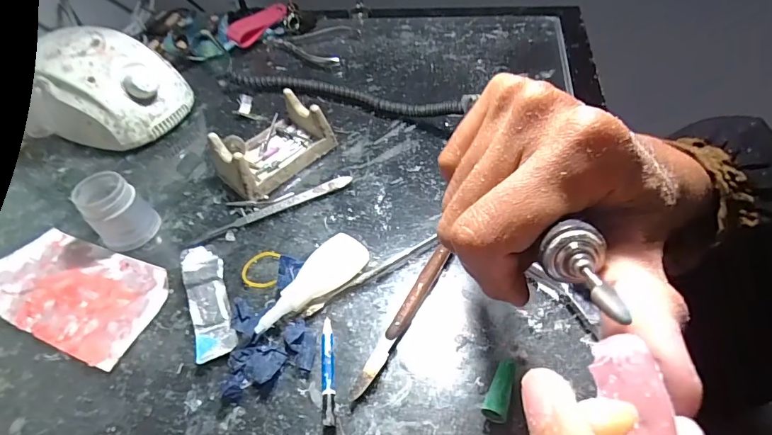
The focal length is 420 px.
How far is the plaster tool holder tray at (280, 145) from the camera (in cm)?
37.6
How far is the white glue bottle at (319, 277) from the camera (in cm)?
29.1
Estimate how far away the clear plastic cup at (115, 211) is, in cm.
33.2
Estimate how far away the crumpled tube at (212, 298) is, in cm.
29.3
